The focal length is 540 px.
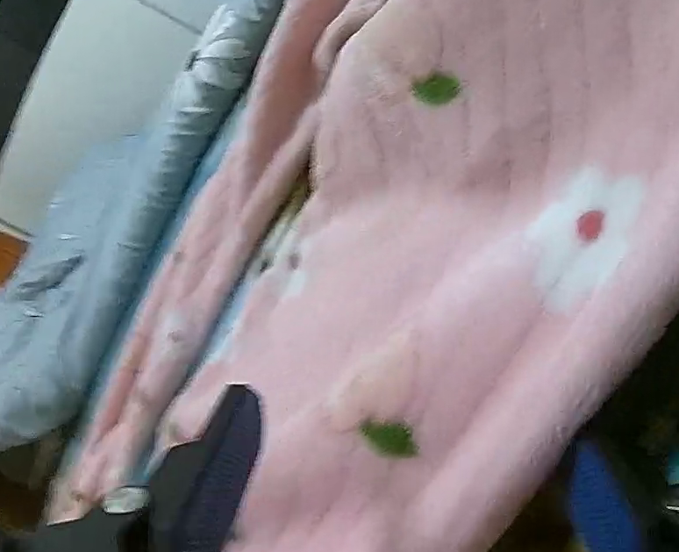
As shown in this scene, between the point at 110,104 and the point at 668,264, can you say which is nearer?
the point at 668,264

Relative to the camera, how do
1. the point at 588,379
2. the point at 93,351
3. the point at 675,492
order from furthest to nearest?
the point at 93,351 > the point at 588,379 > the point at 675,492

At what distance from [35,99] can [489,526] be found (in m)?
2.221

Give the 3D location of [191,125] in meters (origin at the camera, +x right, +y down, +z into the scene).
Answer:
(-0.209, -0.207, 0.710)

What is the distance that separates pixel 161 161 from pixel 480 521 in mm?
729

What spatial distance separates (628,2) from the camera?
92mm

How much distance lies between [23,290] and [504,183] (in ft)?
4.251

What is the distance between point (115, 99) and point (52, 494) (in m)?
1.465

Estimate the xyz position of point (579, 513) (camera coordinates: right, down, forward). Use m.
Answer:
(0.045, 0.046, 0.089)

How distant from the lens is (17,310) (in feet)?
3.598

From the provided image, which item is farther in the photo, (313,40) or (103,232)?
(103,232)

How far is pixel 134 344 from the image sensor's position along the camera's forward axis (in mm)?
525

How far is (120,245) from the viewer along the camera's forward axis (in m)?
0.795

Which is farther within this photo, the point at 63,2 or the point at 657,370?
the point at 63,2

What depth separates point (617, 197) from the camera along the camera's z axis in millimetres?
99

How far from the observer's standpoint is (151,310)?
1.707ft

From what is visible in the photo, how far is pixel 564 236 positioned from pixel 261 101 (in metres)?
0.274

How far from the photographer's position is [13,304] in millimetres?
1114

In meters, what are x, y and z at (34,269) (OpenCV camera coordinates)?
(-0.760, -0.008, 1.185)

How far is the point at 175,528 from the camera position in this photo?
74 mm

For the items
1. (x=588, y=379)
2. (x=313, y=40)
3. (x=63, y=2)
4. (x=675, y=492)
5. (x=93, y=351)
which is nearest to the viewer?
(x=675, y=492)

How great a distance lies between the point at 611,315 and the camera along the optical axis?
0.090m

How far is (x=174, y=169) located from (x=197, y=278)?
39.0cm
